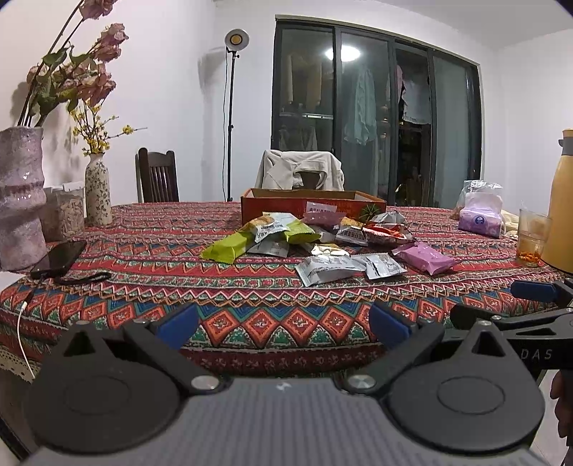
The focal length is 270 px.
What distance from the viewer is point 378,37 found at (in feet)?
6.389

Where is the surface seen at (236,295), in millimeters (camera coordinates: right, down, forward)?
(-53, 61, 285)

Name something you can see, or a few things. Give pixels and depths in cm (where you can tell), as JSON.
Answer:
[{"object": "open red cardboard box", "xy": [274, 205], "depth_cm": 55.5}, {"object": "tissue pack", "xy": [480, 217], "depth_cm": 59.2}, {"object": "green packet", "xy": [229, 247], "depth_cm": 38.7}, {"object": "yellow jug", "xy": [562, 201]}, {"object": "pink packet", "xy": [426, 258], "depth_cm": 35.7}, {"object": "black phone", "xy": [59, 258], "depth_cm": 32.0}]

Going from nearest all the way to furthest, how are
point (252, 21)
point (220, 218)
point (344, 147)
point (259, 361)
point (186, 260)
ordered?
point (259, 361)
point (186, 260)
point (220, 218)
point (252, 21)
point (344, 147)

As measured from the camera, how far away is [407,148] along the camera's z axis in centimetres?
330.1

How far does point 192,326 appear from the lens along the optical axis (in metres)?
0.121

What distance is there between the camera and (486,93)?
202.1cm

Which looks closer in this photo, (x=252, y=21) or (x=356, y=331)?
(x=356, y=331)

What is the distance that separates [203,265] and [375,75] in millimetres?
2788

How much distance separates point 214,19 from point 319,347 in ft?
8.649

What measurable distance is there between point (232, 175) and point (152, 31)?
1.387 m

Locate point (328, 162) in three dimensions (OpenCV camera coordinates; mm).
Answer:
(265, -457, 1557)

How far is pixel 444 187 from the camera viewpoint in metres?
2.413

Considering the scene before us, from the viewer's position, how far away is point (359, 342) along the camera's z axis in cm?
21.8

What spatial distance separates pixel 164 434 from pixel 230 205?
86.2 cm

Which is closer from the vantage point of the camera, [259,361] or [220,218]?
[259,361]

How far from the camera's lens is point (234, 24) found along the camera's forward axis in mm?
1775

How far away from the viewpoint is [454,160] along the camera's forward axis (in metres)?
2.330
